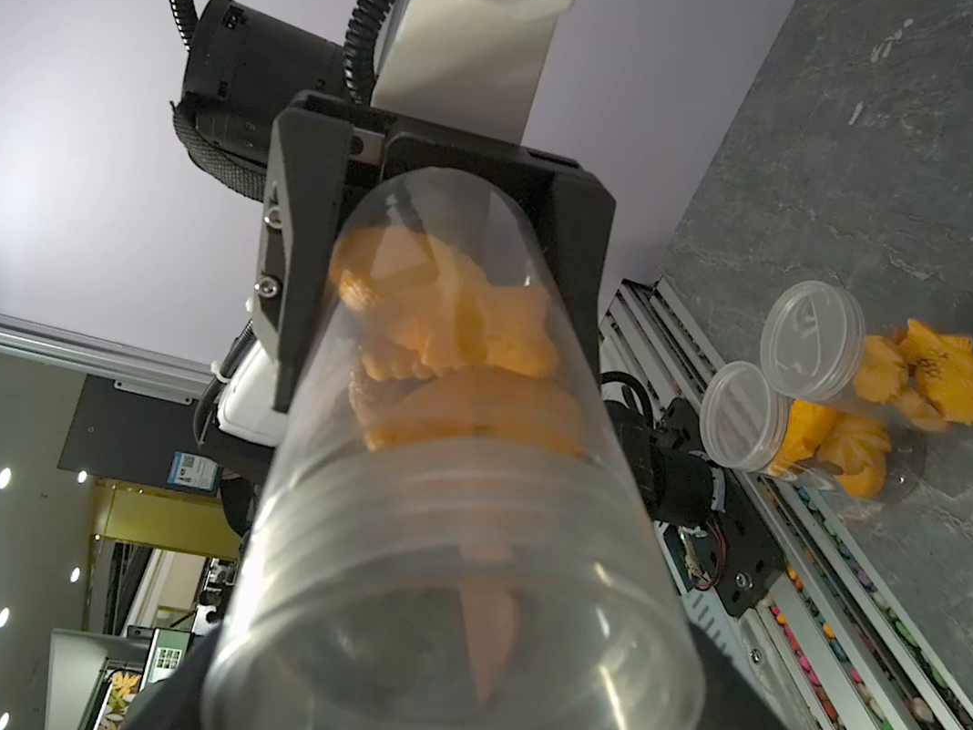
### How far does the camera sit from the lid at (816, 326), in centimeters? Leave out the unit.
34.5

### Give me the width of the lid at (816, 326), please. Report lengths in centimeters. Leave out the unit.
5.8

